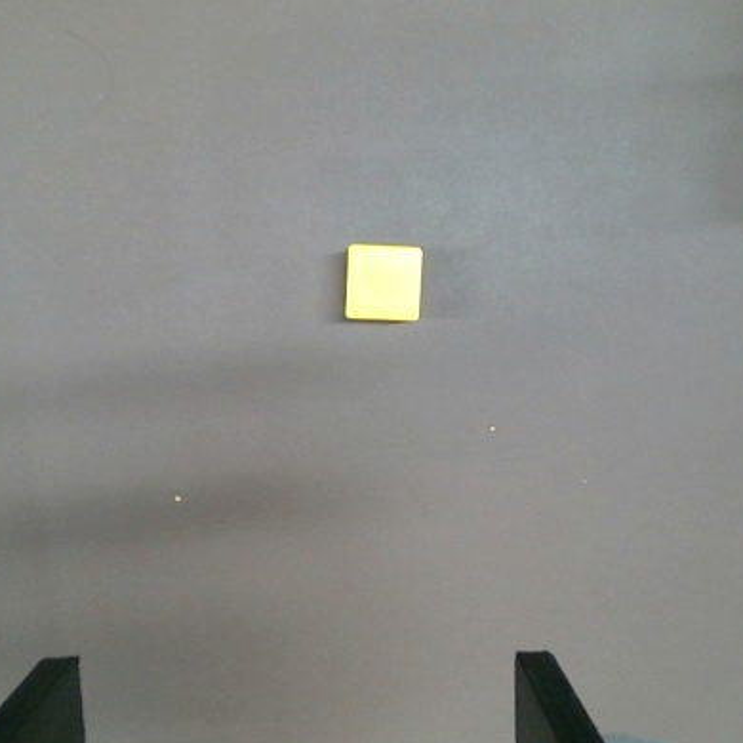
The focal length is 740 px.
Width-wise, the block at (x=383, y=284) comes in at 5.3 cm.
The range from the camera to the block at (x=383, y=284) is 50.1 cm.
